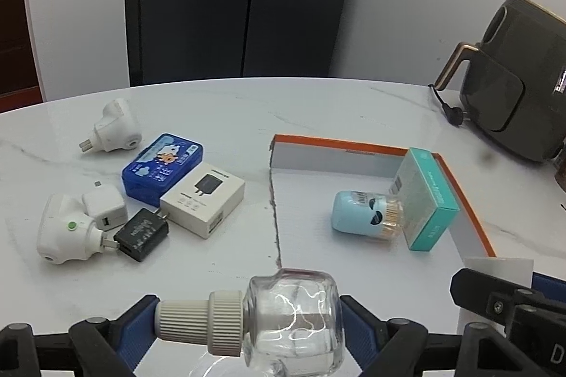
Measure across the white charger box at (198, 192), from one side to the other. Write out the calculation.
Actual size ≈ 6.4 cm
Edges: (182, 178), (225, 218)
Apparent size = √((225 − 182)² + (218 − 178)²) = 59 px
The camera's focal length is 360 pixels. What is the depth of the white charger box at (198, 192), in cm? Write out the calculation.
Depth = focal length × actual size / apparent size = 360 × 6.4 / 59 = 39.1 cm
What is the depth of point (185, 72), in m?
1.33
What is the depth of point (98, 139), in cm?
41.3
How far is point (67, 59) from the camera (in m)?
1.08
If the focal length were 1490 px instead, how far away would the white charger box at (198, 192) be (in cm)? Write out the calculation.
Depth = focal length × actual size / apparent size = 1490 × 6.4 / 59 = 161.6 cm
